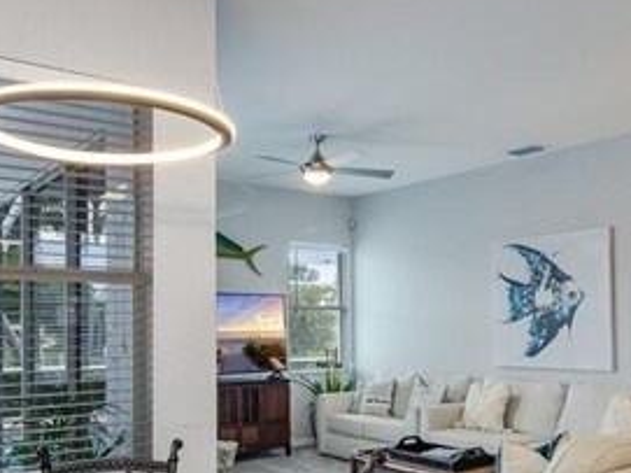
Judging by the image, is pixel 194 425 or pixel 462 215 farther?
pixel 462 215

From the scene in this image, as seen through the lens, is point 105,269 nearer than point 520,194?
Yes

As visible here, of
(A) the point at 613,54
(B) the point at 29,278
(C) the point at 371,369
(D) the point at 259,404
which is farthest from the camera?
(C) the point at 371,369

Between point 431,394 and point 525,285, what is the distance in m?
1.42

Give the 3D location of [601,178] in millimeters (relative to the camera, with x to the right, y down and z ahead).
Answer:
(2544, -473, 6223)

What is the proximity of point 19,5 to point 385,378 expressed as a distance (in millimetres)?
6060

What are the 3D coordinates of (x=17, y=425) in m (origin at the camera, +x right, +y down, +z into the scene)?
(-1.14, 0.72, 2.40)

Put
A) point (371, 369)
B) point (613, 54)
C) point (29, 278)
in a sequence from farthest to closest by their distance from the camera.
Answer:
point (371, 369) > point (613, 54) > point (29, 278)

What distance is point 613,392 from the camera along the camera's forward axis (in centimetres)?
550

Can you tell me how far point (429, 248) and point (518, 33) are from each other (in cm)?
384

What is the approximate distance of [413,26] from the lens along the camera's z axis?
3923 millimetres

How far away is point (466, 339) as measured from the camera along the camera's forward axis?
712 centimetres

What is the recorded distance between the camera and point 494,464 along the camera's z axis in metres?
4.57

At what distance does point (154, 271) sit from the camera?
2.76 meters

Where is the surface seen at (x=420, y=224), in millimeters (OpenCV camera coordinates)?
(1182, -85, 7780)

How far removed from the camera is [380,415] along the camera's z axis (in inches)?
271

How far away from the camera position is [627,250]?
5.95 meters

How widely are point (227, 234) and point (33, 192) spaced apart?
4915 millimetres

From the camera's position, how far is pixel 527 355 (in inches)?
257

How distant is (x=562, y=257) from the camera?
6.37 m

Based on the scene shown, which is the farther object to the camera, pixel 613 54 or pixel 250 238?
pixel 250 238

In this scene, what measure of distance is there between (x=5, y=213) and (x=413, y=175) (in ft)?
18.1

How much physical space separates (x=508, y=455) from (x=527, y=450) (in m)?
0.10
